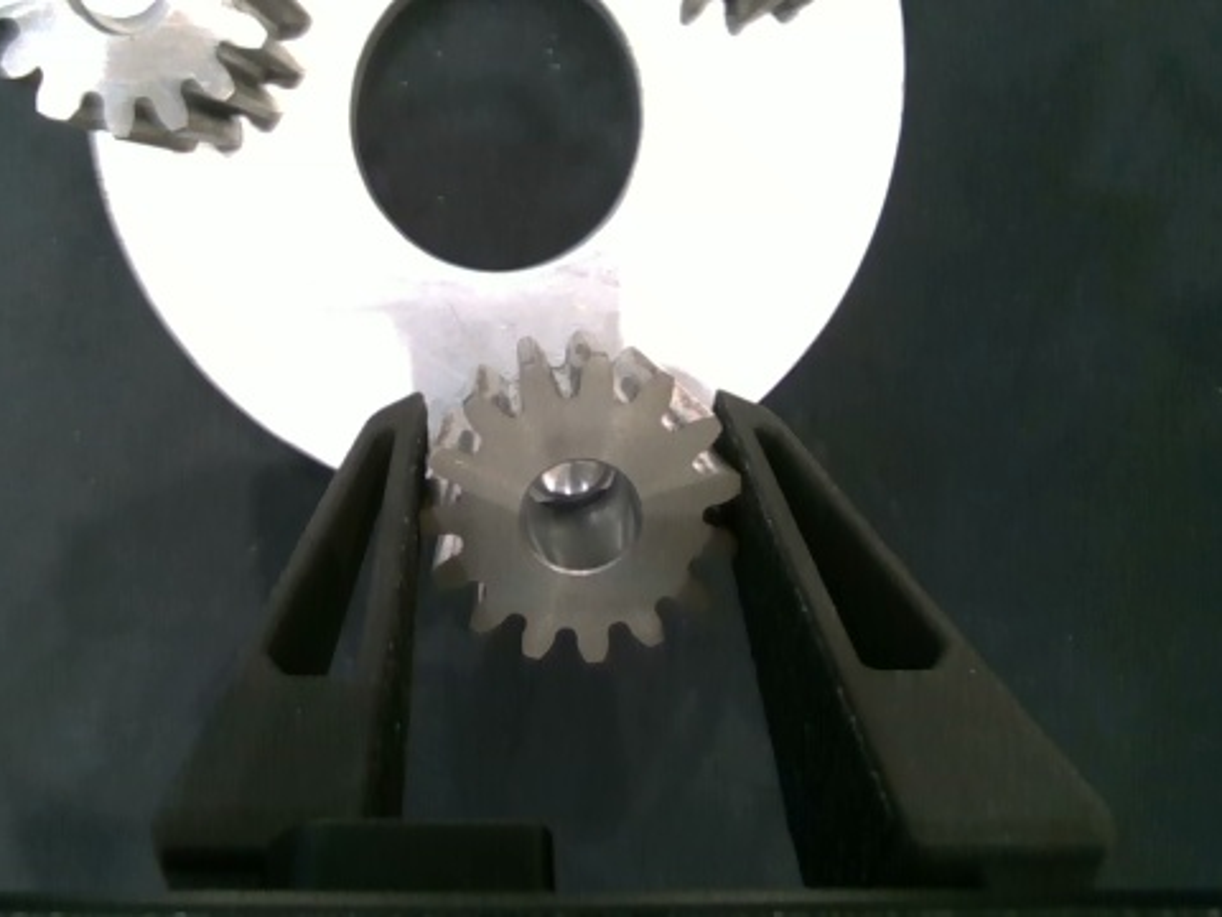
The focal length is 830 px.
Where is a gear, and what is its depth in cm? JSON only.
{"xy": [543, 434], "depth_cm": 10.1}
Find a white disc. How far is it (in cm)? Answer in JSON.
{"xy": [329, 322], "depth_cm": 14.6}
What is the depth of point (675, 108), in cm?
13.9
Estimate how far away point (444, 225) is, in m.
0.150
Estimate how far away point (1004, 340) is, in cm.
15.5
